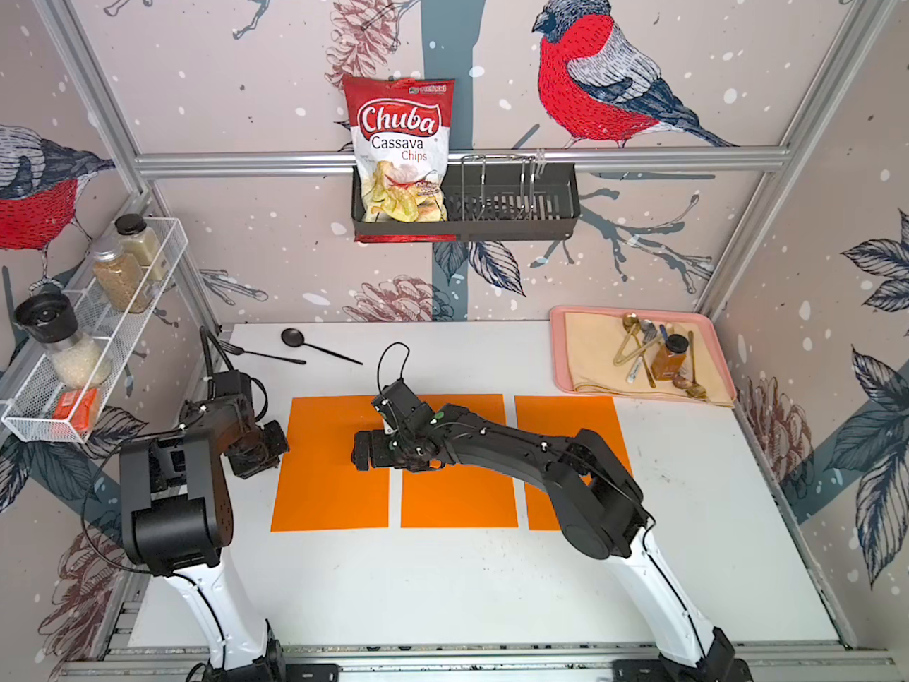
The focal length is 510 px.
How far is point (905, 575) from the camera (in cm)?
74.7
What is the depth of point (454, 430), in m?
0.715
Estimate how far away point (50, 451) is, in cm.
76.4
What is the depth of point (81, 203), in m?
0.838
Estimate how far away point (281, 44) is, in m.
0.834
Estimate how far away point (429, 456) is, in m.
0.735
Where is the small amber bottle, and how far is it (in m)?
(667, 361), 1.069 m
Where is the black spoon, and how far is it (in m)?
(292, 337), 1.187 m
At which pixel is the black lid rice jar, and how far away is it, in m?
(49, 320), 0.643 m
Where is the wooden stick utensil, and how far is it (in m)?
(693, 380), 1.106 m
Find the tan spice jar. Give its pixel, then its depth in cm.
(137, 238), 81.5 cm
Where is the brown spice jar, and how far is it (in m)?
(117, 274), 0.763 m
